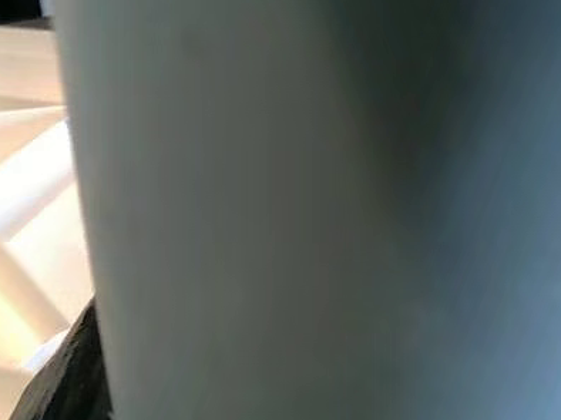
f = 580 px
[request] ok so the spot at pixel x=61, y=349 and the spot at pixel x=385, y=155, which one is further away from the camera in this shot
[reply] spot at pixel x=61, y=349
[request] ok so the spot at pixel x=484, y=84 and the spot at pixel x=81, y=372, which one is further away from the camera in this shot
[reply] spot at pixel x=81, y=372
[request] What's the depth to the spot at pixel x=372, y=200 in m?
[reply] 0.044
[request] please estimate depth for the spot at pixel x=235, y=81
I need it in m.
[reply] 0.050
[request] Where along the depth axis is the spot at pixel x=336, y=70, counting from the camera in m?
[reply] 0.043
